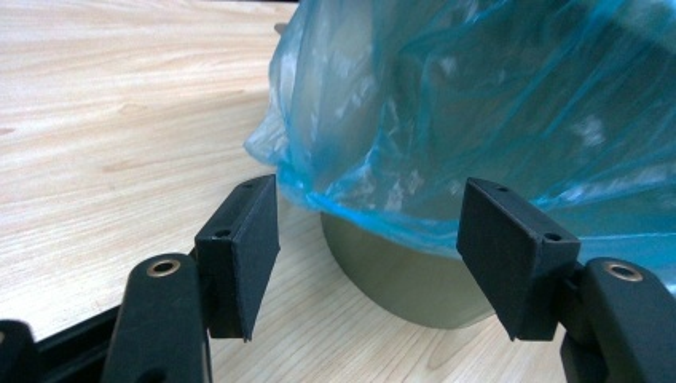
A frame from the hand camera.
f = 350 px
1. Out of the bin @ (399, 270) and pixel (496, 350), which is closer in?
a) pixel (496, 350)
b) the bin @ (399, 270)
b
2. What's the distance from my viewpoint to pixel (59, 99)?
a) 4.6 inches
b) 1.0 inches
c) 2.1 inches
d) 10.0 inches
d
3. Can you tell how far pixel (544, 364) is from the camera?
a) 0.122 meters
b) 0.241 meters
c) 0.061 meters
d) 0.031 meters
b
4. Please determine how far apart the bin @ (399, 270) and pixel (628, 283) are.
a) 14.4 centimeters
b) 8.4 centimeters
a
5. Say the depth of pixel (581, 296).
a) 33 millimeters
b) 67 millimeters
b
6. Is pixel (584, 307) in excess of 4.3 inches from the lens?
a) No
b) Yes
a
